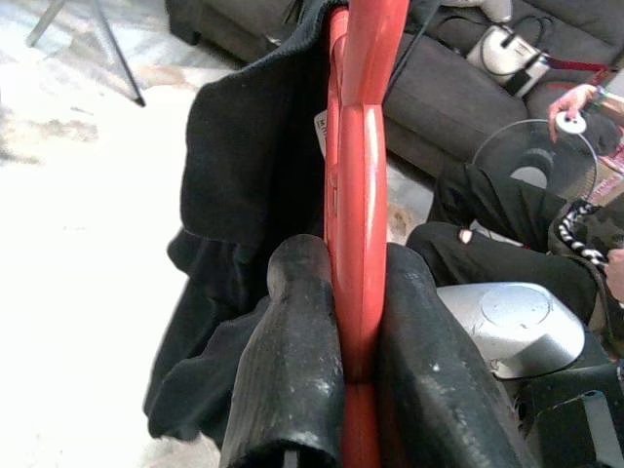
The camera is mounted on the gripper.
How far does the camera sit from point (x=387, y=355) (centimeters)?
Answer: The depth is 6.3 centimeters.
How far into the scene is point (x=577, y=333), counting from the camera (centimeters)?
Answer: Point (x=577, y=333) sits about 32.9 centimeters away.
does point (x=548, y=409) sit closer to the lens than point (x=64, y=108) does
Yes or no?
Answer: yes
Looking at this photo, what's the depth of point (x=69, y=79) (centimeters)?
Answer: Maybe 131.6 centimeters.
what is distance between point (x=604, y=431) and point (x=577, y=333)
I need it in centimeters.
Answer: Somewhere around 10.0 centimeters.
For this photo, is point (x=37, y=297) or point (x=604, y=431) closer to the camera?
Answer: Point (x=604, y=431), it seems.
